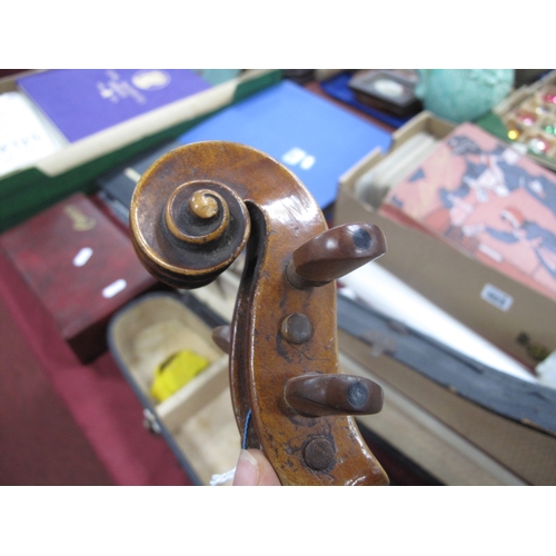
farther item, the blue book at (297, 135) vs the violin case = The blue book
